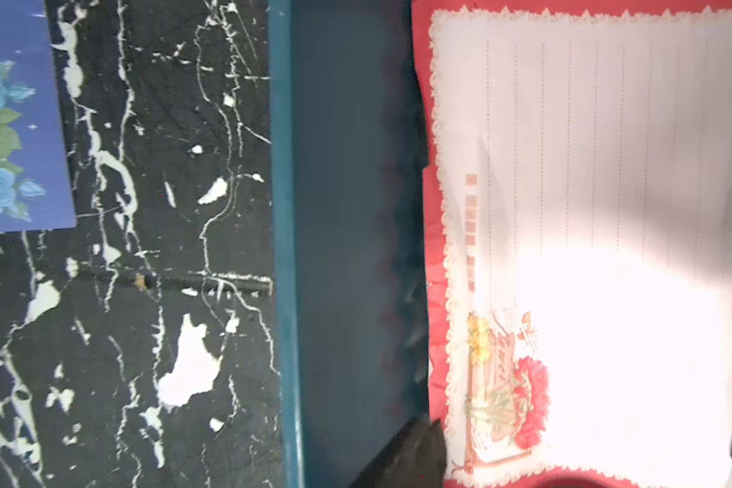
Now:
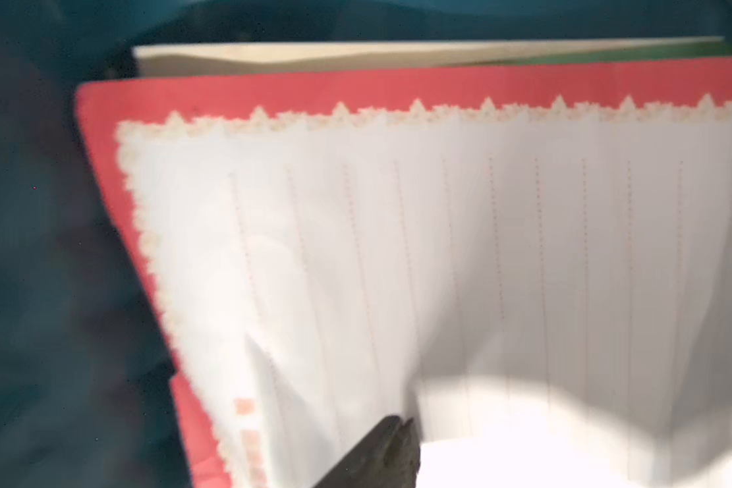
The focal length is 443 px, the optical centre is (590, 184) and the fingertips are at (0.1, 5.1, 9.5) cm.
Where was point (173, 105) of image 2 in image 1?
[464, 2]
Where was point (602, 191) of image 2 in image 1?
[695, 62]
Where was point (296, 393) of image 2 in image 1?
[496, 179]
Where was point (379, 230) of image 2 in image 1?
[561, 85]
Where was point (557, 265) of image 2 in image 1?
[657, 108]
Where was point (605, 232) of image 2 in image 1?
[689, 87]
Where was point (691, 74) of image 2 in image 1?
out of view
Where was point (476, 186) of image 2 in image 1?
[619, 59]
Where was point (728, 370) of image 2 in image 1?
out of view
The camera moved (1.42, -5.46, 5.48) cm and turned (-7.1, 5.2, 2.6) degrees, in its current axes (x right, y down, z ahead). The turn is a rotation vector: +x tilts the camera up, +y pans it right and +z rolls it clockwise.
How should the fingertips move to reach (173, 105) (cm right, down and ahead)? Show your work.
Match in image 1: (464, 2)
Lens distortion: small
With the camera's turn undone = (464, 2) rotated by (7.1, -5.2, -2.6) degrees = (399, -66)
Disparity in x = 399 - 173 = 226 px
Pixels from centre = 399 - 590 = -191 px
Depth = (focal length * move right - pixels from centre * move ahead) / disparity = (443 * 1.42 - (-191) * 5.48) / 226 = (629.06 - (-1046.68)) / 226 = 1675.74 / 226 = 7.4 cm
Right of the camera = (x - centre x) * depth / focal length = (173 - 590) * 7.4 / 443 = -7.0 cm
Down from the camera = (y - centre y) * depth / focal length = (105 - 184) * 7.4 / 443 = -1.3 cm
From the fingertips = (right, down, depth) - fingertips = (-7.0, -1.3, 7.4) - (0.1, 5.1, 9.5) = (-7.1, -6.4, -2.1) cm
Between the fingers? no
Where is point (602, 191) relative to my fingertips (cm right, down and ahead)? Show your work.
Match in image 1: (695, 62)
Lens distortion: small
With the camera's turn undone = (695, 62) rotated by (7.1, -5.2, -2.6) degrees = (650, -1)
Disparity in y = -1 - 191 = -192 px
Pixels from centre = -1 - 184 = -185 px
Depth = (focal length * move down - pixels from centre * move ahead) / disparity = (443 * (-5.46) - (-185) * 5.48) / (-192) = (-2418.78 - (-1013.8)) / (-192) = -1404.98 / (-192) = 7.3 cm
Right of the camera = (x - centre x) * depth / focal length = (602 - 590) * 7.3 / 443 = 0.2 cm
Down from the camera = (y - centre y) * depth / focal length = (191 - 184) * 7.3 / 443 = 0.1 cm
From the fingertips = (right, down, depth) - fingertips = (0.2, 0.1, 7.3) - (0.1, 5.1, 9.5) = (0.1, -5.0, -2.2) cm
Between the fingers? no
